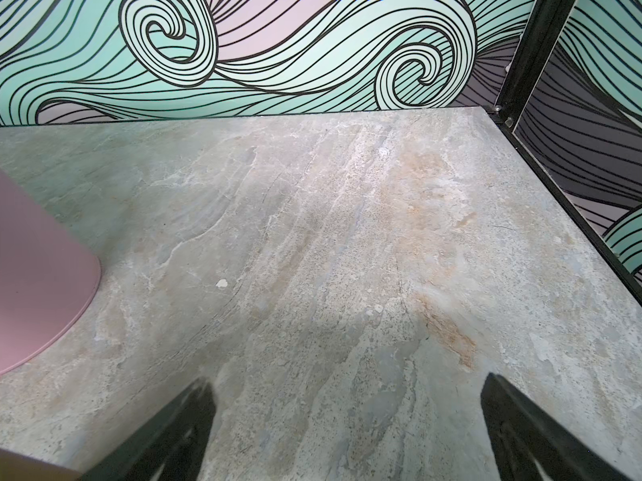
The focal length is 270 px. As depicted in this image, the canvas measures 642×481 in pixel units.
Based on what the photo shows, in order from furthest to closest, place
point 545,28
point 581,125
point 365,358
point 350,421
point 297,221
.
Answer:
point 545,28 > point 581,125 > point 297,221 > point 365,358 > point 350,421

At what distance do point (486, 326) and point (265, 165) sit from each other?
26.2cm

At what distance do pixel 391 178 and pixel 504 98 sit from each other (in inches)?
10.77

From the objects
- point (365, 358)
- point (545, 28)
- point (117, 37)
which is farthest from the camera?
point (117, 37)

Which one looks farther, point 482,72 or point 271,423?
point 482,72

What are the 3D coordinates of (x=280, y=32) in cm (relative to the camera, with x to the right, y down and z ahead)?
(-5.1, -25.5, 35.8)

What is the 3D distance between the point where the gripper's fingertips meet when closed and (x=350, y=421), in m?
0.080

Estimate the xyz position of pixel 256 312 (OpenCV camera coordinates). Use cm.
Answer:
(-4.5, 4.9, 20.4)

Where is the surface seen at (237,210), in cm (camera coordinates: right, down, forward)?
(-7.9, -2.7, 27.3)

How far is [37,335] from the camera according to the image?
19.6 cm

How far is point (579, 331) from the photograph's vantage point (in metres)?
0.174

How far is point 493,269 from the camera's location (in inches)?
8.22

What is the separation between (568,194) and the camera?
0.316 meters

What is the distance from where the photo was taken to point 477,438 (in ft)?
0.475

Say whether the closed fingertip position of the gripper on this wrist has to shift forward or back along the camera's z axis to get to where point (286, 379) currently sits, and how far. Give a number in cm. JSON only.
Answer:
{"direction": "forward", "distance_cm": 8.0}

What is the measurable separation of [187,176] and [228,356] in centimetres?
20.3

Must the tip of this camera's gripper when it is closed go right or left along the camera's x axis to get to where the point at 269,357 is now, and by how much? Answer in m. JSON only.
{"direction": "left", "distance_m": 0.041}

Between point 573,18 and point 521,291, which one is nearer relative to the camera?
point 521,291

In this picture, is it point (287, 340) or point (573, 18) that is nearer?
point (287, 340)

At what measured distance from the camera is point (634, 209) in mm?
242

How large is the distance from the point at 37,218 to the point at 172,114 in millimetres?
292

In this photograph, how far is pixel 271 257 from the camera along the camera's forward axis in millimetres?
234

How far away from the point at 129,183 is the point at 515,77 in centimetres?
52.1

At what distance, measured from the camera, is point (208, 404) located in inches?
3.42

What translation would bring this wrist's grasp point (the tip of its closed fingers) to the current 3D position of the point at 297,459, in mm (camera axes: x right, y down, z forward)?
(-21, 61, 55)

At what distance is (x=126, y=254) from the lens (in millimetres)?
248

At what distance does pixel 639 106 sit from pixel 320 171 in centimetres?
32.1
